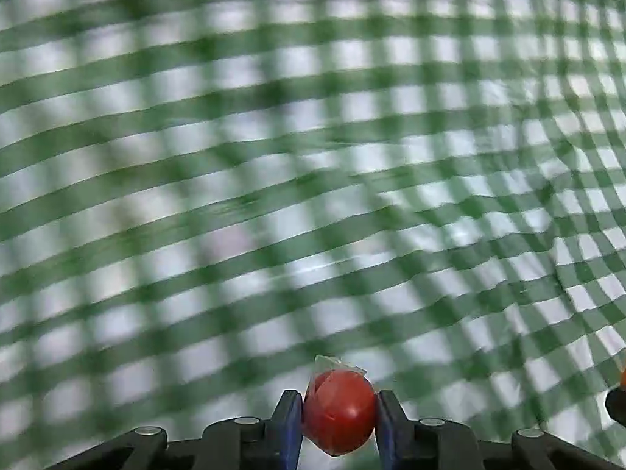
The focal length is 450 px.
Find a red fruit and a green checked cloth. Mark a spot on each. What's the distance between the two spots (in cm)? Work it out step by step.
Red fruit: pixel (339, 402), depth: about 13.2 cm
Green checked cloth: pixel (187, 144), depth: about 40.6 cm
Gap in the image plane: about 23.0 cm
Depth gap = 40.6 - 13.2 = 27.4 cm
Total distance = sqrt(gap in the image plane^2 + depth gap^2) = sqrt(23.0^2 + 27.4^2) = 35.8 cm
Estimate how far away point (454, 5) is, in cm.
45.3
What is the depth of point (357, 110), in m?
0.469
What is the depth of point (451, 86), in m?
0.494
